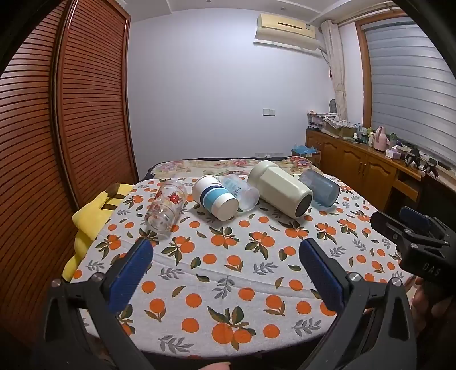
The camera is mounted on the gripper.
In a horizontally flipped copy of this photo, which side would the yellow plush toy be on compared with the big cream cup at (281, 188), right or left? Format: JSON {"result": "right"}
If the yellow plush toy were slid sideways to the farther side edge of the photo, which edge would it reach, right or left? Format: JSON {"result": "right"}
